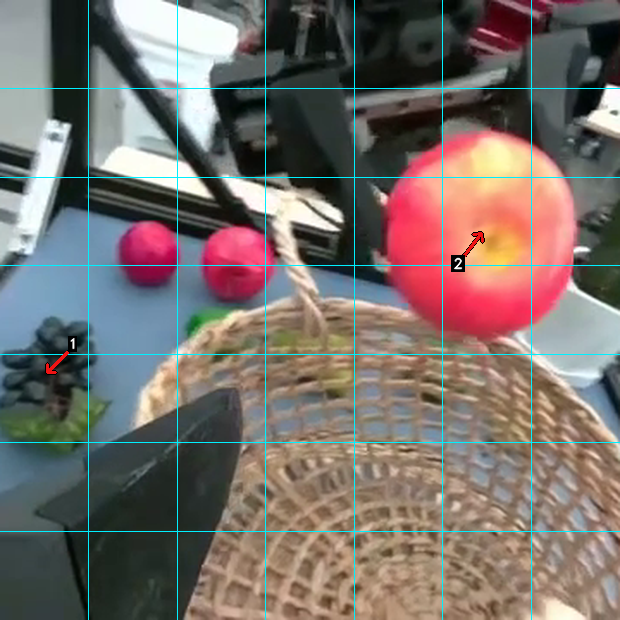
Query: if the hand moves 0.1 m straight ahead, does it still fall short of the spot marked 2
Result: No.
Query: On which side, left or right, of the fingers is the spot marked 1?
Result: left
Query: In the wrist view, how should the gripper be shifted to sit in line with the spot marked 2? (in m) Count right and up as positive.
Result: (0.022, 0.016)
